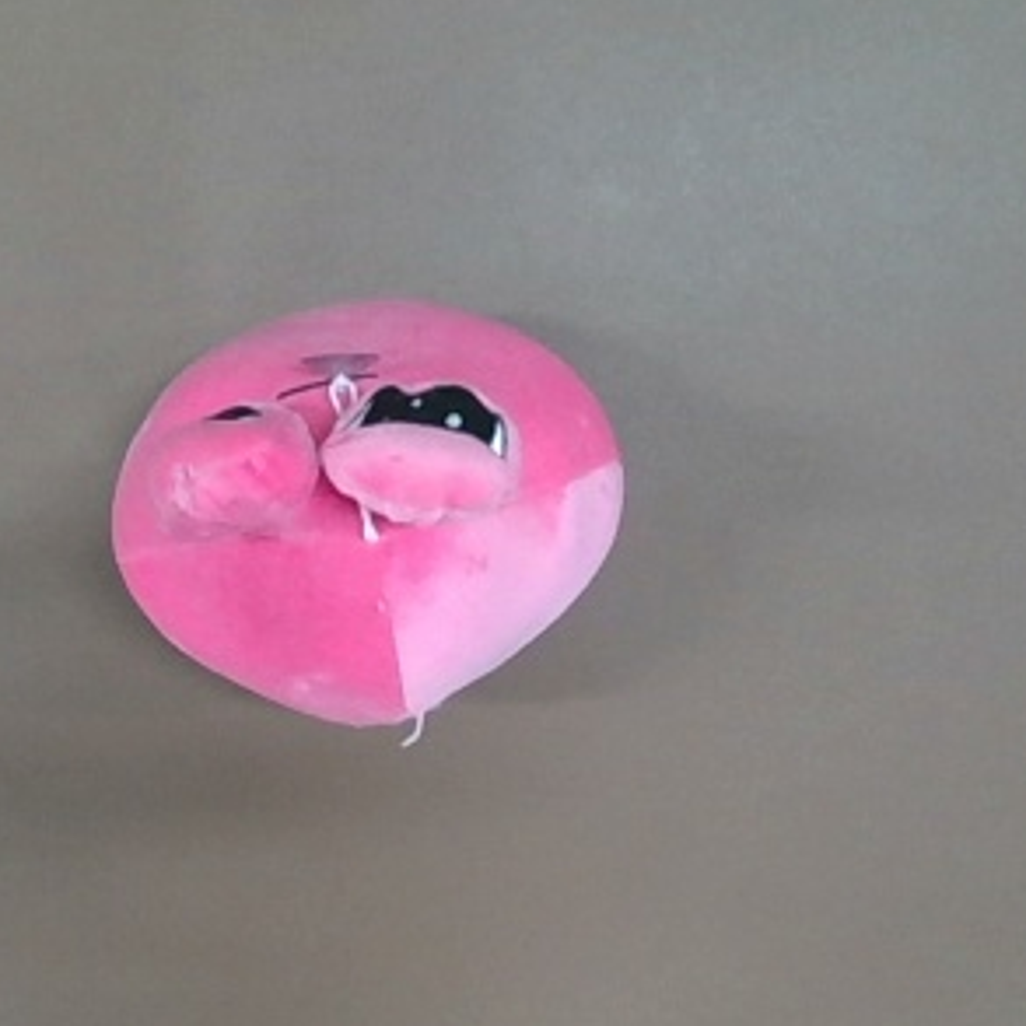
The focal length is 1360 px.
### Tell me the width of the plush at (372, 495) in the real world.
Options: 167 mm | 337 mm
167 mm

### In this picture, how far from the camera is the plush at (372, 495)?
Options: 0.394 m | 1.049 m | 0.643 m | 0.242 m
0.394 m

